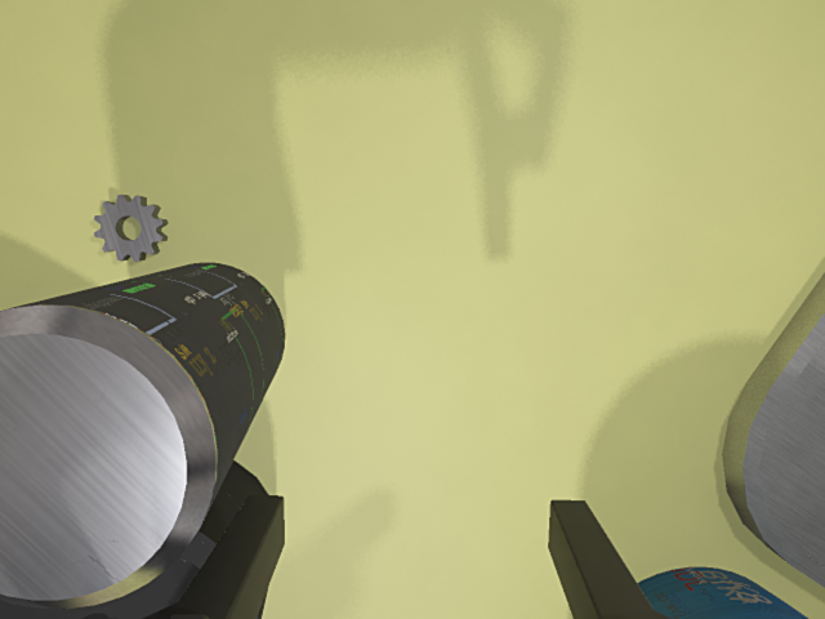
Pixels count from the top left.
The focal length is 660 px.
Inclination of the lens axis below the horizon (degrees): 81°
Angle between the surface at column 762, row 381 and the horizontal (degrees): 90°
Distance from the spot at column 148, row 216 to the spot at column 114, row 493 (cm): 14 cm
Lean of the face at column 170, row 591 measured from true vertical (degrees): 90°
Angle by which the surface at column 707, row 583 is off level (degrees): 84°
